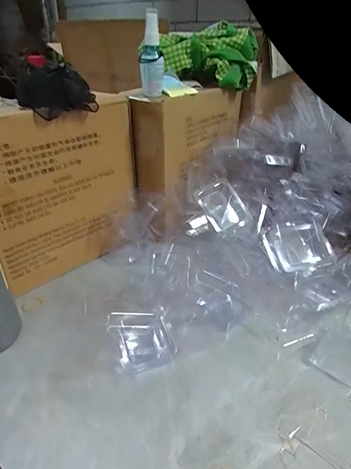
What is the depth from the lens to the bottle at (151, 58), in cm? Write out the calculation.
Edges: (147, 8), (154, 97)
Actual span across the line of sight ≈ 14.3 cm
Span in pixels = √((154 - 147)² + (97 - 8)²) = 89 px
Focal length ≈ 320 px
Distance from the camera = focal length × actual span / span in pixels = 320 × 14.3 / 89 = 51.4 cm
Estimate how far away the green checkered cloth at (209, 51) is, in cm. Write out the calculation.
Edges: (161, 50), (258, 50)
Actual span across the line of sight ≈ 19.5 cm
Span in pixels = 258 - 161 = 97 px
Distance from the camera = focal length × actual span / span in pixels = 320 × 19.5 / 97 = 64.3 cm
